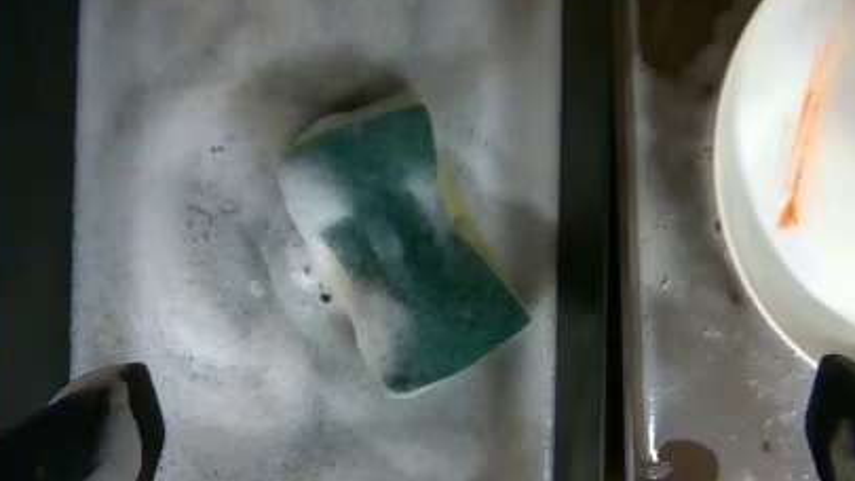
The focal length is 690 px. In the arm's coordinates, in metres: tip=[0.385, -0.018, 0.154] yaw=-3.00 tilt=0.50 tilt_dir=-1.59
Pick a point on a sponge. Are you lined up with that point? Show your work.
Sponge: pixel (433, 309)
Going straight down, the gripper lands at: (452, 272)
Offset right in the image ≈ -0.006 m
Offset up in the image ≈ -0.011 m
Image right, in the arm's axes = (cos(yaw), sin(yaw)) = (cos(-3.00), sin(-3.00)) = (-0.990, -0.141)
Image up, in the arm's axes = (-sin(yaw), cos(yaw)) = (0.141, -0.990)
Move = offset right × image right + offset up × image up = -0.006 × (-0.990, -0.141) + (-0.011) × (0.141, -0.990) = (0.004, 0.012) m
Target = tip + move = (0.385, -0.018) + (0.004, 0.012) = (0.389, -0.006) m
Length of the move = √(0.004² + 0.012²) = 0.013 m
Lined up (within 0.02 m)? 0.013 < 0.02, so yes
